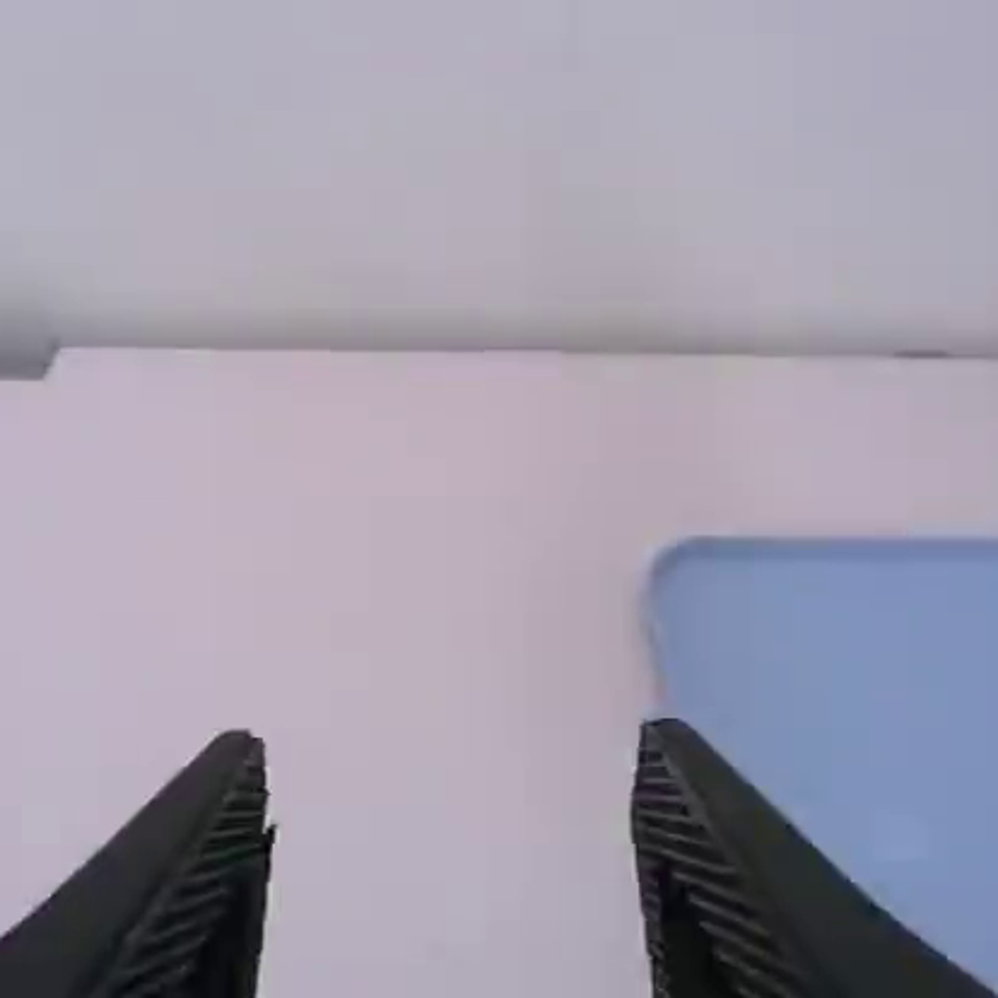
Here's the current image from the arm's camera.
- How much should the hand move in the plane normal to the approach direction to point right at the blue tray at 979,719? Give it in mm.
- Right 220 millimetres; down 207 millimetres.
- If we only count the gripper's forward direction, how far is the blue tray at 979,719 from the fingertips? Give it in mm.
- Roughly 231 millimetres.
